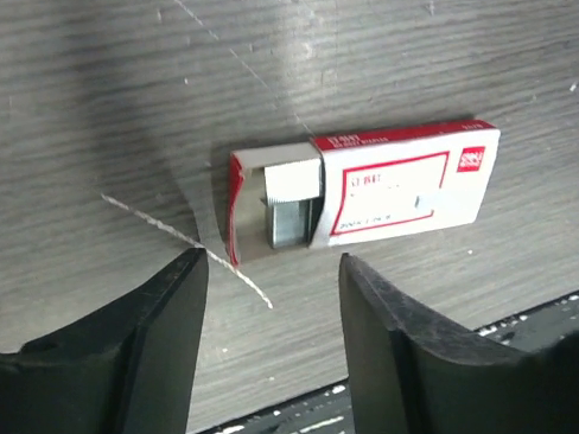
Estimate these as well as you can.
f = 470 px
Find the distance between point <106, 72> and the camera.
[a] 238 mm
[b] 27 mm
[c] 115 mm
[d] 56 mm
c
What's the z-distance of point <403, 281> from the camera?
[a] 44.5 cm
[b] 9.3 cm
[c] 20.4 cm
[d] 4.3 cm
c
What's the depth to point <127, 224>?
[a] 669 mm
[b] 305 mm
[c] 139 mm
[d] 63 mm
c
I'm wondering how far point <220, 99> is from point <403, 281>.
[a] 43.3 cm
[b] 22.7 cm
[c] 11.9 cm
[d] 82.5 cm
c
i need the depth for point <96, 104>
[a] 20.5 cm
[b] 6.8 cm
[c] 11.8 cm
c
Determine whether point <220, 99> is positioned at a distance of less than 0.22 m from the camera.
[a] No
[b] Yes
b
